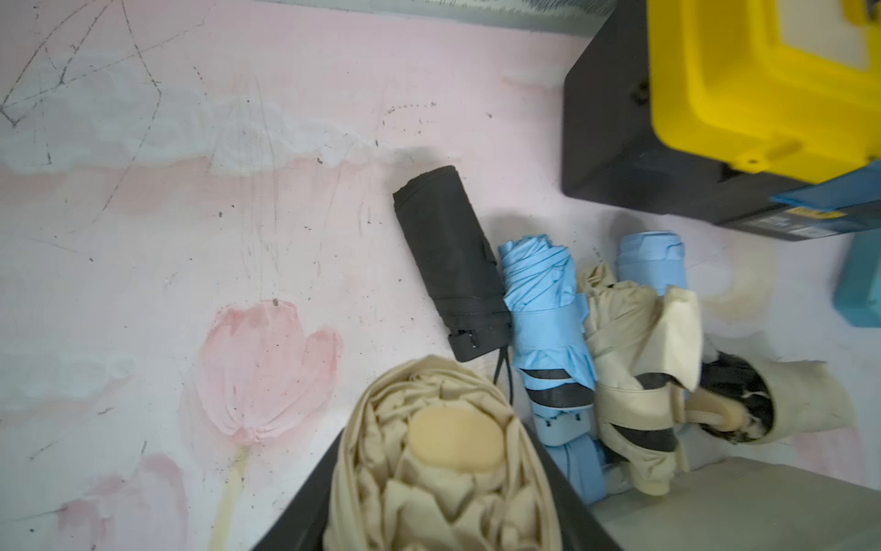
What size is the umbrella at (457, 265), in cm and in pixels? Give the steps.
Real span ≈ 15.2 cm
Edges: (419, 175), (493, 350)
Span in pixels = √((493 - 419)² + (350 - 175)²) = 190 px
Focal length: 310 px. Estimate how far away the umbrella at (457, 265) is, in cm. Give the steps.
Depth = focal length · real span / span in pixels = 310 · 15.2 / 190 = 24.8 cm
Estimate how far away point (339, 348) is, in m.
0.271
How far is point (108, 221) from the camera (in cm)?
25.2
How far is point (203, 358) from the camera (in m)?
0.250
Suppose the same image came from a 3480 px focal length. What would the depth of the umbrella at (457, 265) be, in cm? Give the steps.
Depth = focal length · real span / span in pixels = 3480 · 15.2 / 190 = 278.4 cm
